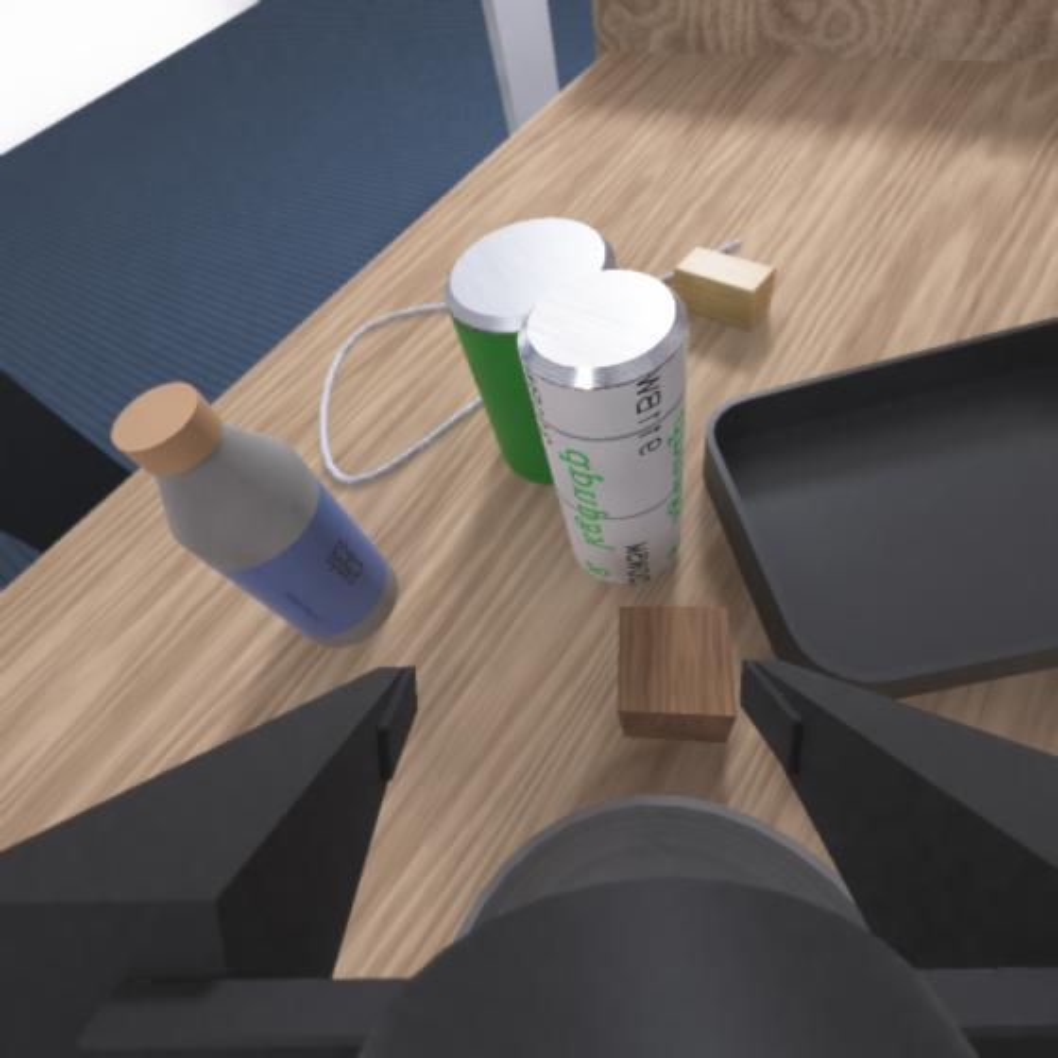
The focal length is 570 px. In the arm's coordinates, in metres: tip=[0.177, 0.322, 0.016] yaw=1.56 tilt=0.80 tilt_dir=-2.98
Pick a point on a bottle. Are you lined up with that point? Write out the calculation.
Bottle: at (259, 516)
Going straight down, the gripper lands at: (615, 773)
Offset right in the picture ≈ -0.113 m
Offset up in the picture ≈ 0.075 m
Picture right, in the arm's axes = (cos(yaw), sin(yaw)) = (cos(1.56), sin(1.56)) = (0.011, 1.000)
Picture up, in the arm's axes = (-sin(yaw), cos(yaw)) = (-1.000, 0.011)
Move = offset right × picture right + offset up × picture up = -0.113 × (0.011, 1.000) + 0.075 × (-1.000, 0.011) = (-0.076, -0.112) m
Target = tip + move = (0.177, 0.322) + (-0.076, -0.112) = (0.101, 0.210) m
Length of the move = √((-0.076)² + (-0.112)²) = 0.135 m
Lined up (within 0.02 m)? 0.135 ≥ 0.02, so no
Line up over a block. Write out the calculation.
Block: at (675, 673)
Going straight down, the gripper lands at: (615, 773)
Offset right in the picture ≈ 0.027 m
Offset up in the picture ≈ 0.025 m
Picture right, in the arm's axes = (cos(yaw), sin(yaw)) = (cos(1.56), sin(1.56)) = (0.011, 1.000)
Picture up, in the arm's axes = (-sin(yaw), cos(yaw)) = (-1.000, 0.011)
Move = offset right × picture right + offset up × picture up = 0.027 × (0.011, 1.000) + 0.025 × (-1.000, 0.011) = (-0.025, 0.027) m
Target = tip + move = (0.177, 0.322) + (-0.025, 0.027) = (0.152, 0.349) m
Length of the move = √((-0.025)² + 0.027²) = 0.037 m
Lined up before the move (within 0.02 m)? 0.037 ≥ 0.02, so no
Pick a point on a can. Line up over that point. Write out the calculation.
Can: at (613, 416)
Going straight down, the gripper lands at: (615, 773)
Offset right in the picture ≈ 0.016 m
Offset up in the picture ≈ 0.081 m
Picture right, in the arm's axes = (cos(yaw), sin(yaw)) = (cos(1.56), sin(1.56)) = (0.011, 1.000)
Picture up, in the arm's axes = (-sin(yaw), cos(yaw)) = (-1.000, 0.011)
Move = offset right × picture right + offset up × picture up = 0.016 × (0.011, 1.000) + 0.081 × (-1.000, 0.011) = (-0.081, 0.017) m
Target = tip + move = (0.177, 0.322) + (-0.081, 0.017) = (0.096, 0.339) m
Length of the move = √((-0.081)² + 0.017²) = 0.083 m
Lined up before the move (within 0.02 m)? 0.083 ≥ 0.02, so no
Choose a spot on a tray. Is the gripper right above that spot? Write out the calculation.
Tray: at (902, 512)
Going straight down, the gripper lands at: (615, 773)
Offset right in the picture ≈ 0.141 m
Offset up in the picture ≈ 0.103 m
Picture right, in the arm's axes = (cos(yaw), sin(yaw)) = (cos(1.56), sin(1.56)) = (0.011, 1.000)
Picture up, in the arm's axes = (-sin(yaw), cos(yaw)) = (-1.000, 0.011)
Move = offset right × picture right + offset up × picture up = 0.141 × (0.011, 1.000) + 0.103 × (-1.000, 0.011) = (-0.101, 0.142) m
Target = tip + move = (0.177, 0.322) + (-0.101, 0.142) = (0.076, 0.464) m
Length of the move = √((-0.101)² + 0.142²) = 0.174 m
Lined up (within 0.02 m)? 0.174 ≥ 0.02, so no
